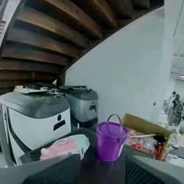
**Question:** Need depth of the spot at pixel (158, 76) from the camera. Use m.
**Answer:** 1.219 metres or so.

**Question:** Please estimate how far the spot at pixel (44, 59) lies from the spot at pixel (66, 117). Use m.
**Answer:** It comes to 1.113 metres.

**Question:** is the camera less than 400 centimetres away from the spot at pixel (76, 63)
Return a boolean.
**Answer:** True

